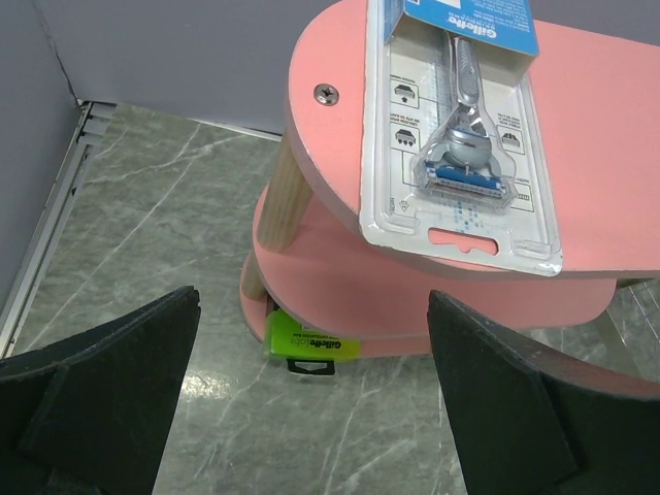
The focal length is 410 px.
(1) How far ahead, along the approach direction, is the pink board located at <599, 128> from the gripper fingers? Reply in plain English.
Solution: Roughly 134mm.
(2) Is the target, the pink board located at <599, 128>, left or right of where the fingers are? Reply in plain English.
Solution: My answer: right.
